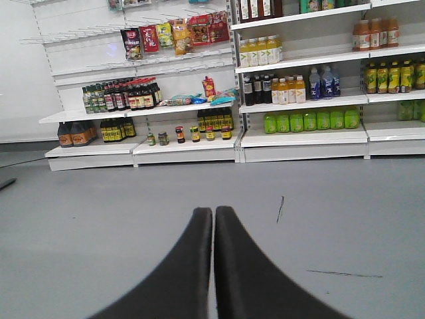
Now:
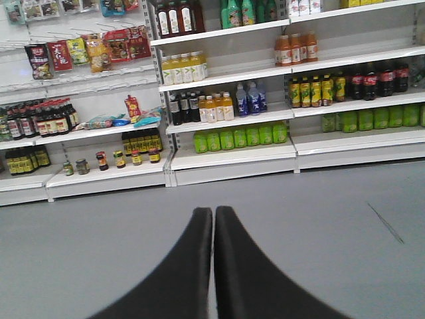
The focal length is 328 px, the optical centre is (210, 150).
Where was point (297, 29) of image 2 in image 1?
[378, 14]
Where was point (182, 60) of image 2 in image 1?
[259, 43]
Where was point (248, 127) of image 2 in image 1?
[319, 111]
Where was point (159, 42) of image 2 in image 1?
[238, 26]
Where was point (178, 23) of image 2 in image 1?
[258, 8]
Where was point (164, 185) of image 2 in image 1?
[233, 161]
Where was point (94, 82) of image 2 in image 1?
[177, 63]
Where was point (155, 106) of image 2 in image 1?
[229, 88]
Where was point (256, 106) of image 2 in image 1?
[329, 89]
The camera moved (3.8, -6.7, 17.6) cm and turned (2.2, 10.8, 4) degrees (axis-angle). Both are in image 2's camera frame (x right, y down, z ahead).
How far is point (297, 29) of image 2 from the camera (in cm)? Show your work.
Same point in image 1: (378, 14)
Lens distortion: small
Without the rotation = (378, 14) rotated by (-2.2, -10.8, -4) degrees = (296, 29)
Parallax in x = 296 - 297 = -1 px, too small to triangulate
Estimated depth ≈ 229.2 cm
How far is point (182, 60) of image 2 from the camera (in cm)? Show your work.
Same point in image 1: (259, 43)
Lens distortion: small
Without the rotation = (259, 43) rotated by (-2.2, -10.8, -4) degrees = (190, 57)
Parallax in x = 190 - 182 = 8 px, too small to triangulate
Estimated depth ≈ 216.9 cm
